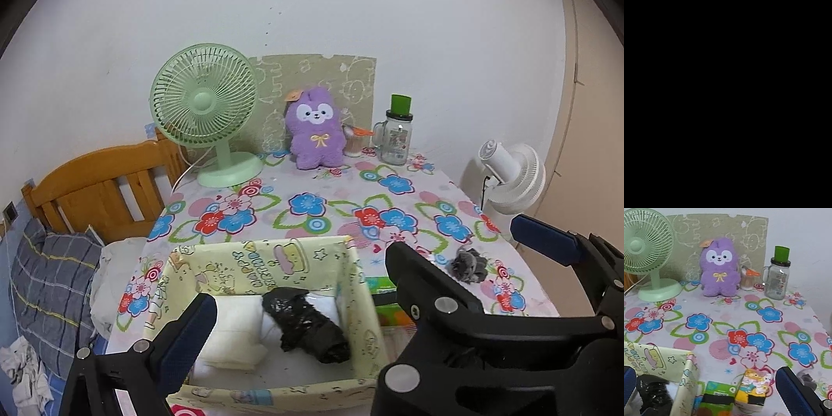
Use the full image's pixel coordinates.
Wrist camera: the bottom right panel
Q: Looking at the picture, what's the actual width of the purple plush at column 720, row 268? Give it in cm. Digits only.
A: 13.4
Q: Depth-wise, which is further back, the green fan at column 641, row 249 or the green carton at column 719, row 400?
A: green fan
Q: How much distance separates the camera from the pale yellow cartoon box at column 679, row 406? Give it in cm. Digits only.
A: 18.0
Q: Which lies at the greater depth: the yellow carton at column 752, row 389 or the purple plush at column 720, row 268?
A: purple plush
